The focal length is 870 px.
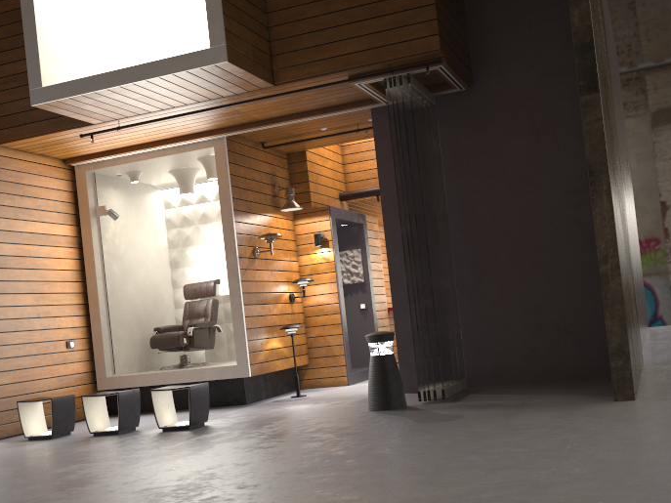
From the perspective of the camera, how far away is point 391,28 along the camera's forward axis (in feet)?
25.5

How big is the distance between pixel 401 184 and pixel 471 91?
64.2 inches

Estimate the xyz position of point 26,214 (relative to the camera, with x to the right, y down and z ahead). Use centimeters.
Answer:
(-338, -40, 959)

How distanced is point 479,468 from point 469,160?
5.04 m

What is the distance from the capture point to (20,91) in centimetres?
919

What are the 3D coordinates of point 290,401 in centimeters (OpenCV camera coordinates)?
(-50, 166, 950)

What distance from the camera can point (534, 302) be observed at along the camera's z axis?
28.2ft

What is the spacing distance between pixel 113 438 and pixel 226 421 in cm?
104

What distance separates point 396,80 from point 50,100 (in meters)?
3.11

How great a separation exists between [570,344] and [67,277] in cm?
569

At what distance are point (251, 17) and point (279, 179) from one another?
3341 mm

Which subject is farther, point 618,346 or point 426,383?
point 426,383

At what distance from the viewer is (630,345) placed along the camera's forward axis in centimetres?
661

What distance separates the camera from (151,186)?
11.7 meters

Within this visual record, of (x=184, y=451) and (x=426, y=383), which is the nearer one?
(x=184, y=451)

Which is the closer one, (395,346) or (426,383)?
(426,383)

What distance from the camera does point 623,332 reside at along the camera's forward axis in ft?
21.0

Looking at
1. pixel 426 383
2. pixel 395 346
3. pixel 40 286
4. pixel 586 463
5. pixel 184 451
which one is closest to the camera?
pixel 586 463

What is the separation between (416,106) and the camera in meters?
8.06

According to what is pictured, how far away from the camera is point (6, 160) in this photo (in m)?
9.42

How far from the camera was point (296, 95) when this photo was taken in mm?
8553

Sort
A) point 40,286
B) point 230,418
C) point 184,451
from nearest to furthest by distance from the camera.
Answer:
point 184,451
point 230,418
point 40,286

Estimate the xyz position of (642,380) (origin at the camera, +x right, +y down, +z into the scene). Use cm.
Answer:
(277, 116, 771)
